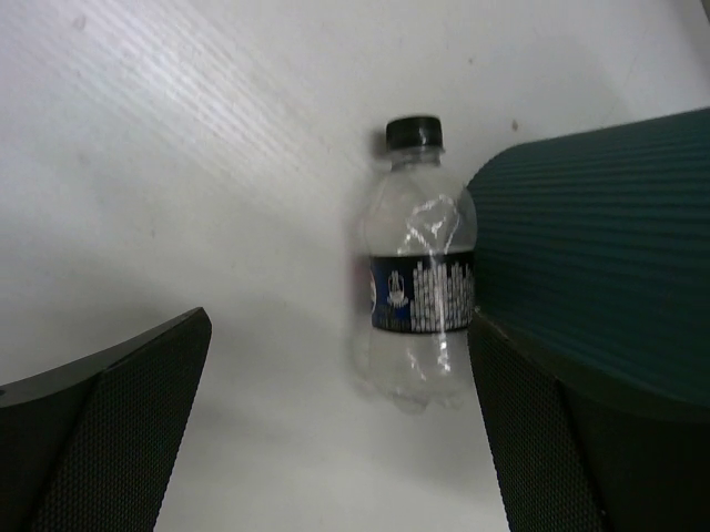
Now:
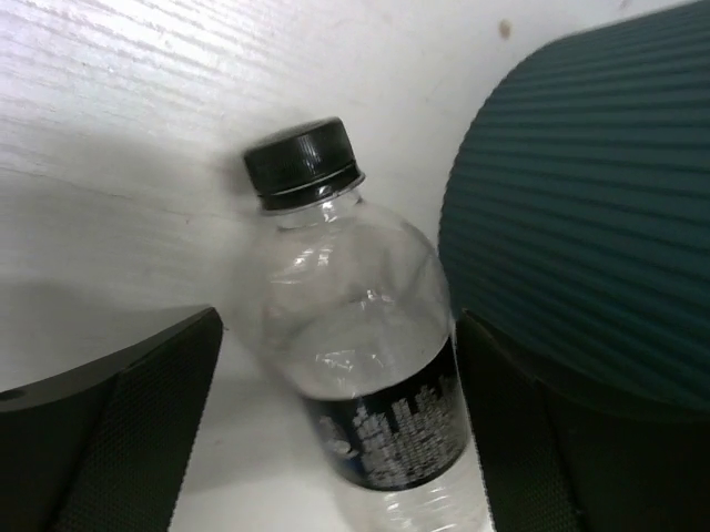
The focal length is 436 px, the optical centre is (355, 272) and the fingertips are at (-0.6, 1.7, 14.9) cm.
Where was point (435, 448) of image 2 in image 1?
[455, 311]
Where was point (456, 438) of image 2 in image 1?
[467, 313]
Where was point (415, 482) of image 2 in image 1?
[438, 330]
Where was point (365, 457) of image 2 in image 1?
[412, 303]
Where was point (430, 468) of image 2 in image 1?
[450, 324]
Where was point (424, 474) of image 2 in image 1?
[445, 326]
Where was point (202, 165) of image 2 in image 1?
[351, 130]
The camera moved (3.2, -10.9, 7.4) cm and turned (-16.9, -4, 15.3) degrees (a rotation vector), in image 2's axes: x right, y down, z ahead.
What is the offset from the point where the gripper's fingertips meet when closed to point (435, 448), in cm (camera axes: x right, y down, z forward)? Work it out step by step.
Same point in image 1: (455, 311)
Lens distortion: small
Without the rotation = (455, 311) rotated by (16.9, 4, -15.3) degrees = (480, 148)
Shift in y = 148 - 448 = -300 px
Pixels from centre = 148 - 272 = -124 px
Depth = (focal length · move down - pixels from centre · move ahead) / shift = (436 · (-10.9) - (-124) · 7.4) / (-300) = (-4752.4 - (-917.6)) / (-300) = -3834.8 / (-300) = 12.8 cm
Right of the camera = (x - centre x) · depth / focal length = (435 - 355) · 12.8 / 436 = 2.3 cm
Down from the camera = (y - centre y) · depth / focal length = (448 - 272) · 12.8 / 436 = 5.2 cm
From the fingertips = (right, down, depth) - fingertips = (2.3, 5.2, 12.8) - (-0.6, 1.7, 14.9) = (2.9, 3.5, -2.1) cm
If I closed now, would that point be between the fingertips? maybe
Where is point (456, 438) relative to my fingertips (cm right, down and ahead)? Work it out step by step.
Same point in image 1: (467, 313)
Lens distortion: small
Without the rotation = (467, 313) rotated by (16.9, 4, -15.3) degrees = (493, 147)
Shift in y = 147 - 438 = -291 px
Pixels from centre = 147 - 272 = -125 px
Depth = (focal length · move down - pixels from centre · move ahead) / shift = (436 · (-10.9) - (-125) · 7.4) / (-291) = (-4752.4 - (-925)) / (-291) = -3827.4 / (-291) = 13.2 cm
Right of the camera = (x - centre x) · depth / focal length = (456 - 355) · 13.2 / 436 = 3.1 cm
Down from the camera = (y - centre y) · depth / focal length = (438 - 272) · 13.2 / 436 = 5.0 cm
From the fingertips = (right, down, depth) - fingertips = (3.1, 5.0, 13.2) - (-0.6, 1.7, 14.9) = (3.7, 3.3, -1.7) cm
If I closed now, would that point be between the fingertips? maybe
